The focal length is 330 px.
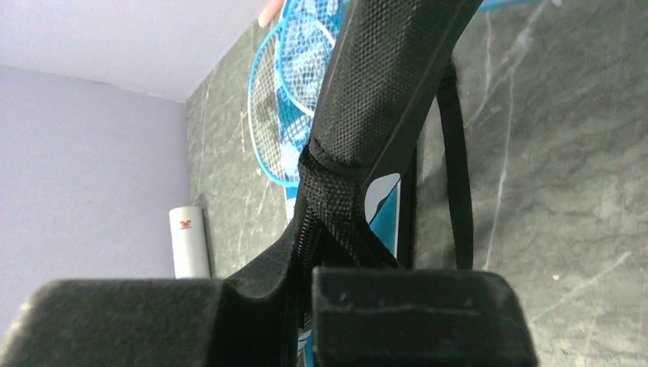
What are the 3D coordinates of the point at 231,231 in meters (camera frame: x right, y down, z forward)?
(-0.186, 0.093, 0.625)

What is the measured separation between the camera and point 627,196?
0.690 ft

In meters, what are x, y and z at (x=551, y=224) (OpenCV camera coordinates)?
(0.163, 0.031, 0.241)

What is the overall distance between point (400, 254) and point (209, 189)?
0.503 metres

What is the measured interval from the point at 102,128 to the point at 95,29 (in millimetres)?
233

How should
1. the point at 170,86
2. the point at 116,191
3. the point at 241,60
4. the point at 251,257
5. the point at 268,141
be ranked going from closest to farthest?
1. the point at 268,141
2. the point at 251,257
3. the point at 241,60
4. the point at 116,191
5. the point at 170,86

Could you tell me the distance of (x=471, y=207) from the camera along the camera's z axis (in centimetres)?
28.6

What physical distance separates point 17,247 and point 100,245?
123mm

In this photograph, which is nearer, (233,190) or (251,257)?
(251,257)

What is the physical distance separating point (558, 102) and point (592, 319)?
152 mm

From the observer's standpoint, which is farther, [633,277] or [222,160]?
[222,160]

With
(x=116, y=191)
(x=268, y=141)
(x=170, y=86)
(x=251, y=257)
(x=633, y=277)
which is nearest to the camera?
(x=633, y=277)

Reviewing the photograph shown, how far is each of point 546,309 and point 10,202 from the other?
823 mm

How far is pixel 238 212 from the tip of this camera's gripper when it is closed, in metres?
0.482

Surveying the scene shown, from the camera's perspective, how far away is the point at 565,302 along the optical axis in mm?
233

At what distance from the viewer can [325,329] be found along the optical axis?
31mm

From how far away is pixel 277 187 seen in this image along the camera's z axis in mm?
510

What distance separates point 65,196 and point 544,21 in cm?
81.0

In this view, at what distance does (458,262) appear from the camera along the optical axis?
0.291m

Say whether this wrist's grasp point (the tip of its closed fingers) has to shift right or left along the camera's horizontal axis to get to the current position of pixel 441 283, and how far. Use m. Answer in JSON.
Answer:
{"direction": "right", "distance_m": 0.017}

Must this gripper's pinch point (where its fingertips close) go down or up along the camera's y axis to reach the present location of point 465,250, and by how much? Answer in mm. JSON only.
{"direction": "down", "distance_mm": 41}

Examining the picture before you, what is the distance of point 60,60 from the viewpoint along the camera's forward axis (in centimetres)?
63.7

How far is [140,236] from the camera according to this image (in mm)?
721

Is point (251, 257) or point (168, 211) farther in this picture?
point (168, 211)

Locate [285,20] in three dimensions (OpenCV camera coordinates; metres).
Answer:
(-0.063, -0.229, 0.468)

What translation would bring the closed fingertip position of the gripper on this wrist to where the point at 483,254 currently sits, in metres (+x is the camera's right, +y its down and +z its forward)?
(0.134, 0.042, 0.128)

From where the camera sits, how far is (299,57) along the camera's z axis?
1.477ft
